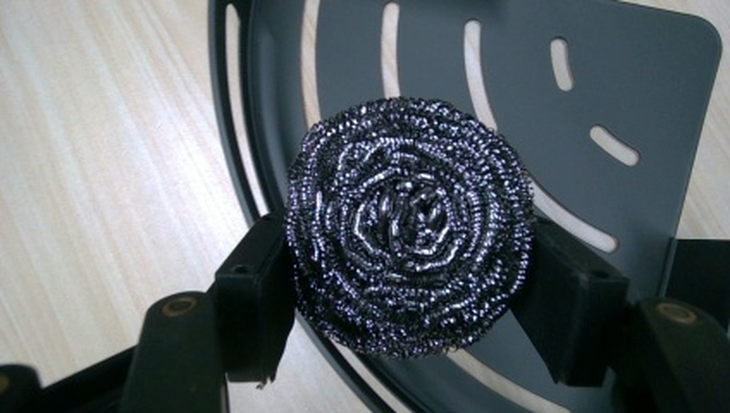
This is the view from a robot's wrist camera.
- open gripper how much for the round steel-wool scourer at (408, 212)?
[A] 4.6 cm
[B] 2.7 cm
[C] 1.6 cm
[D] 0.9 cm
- A
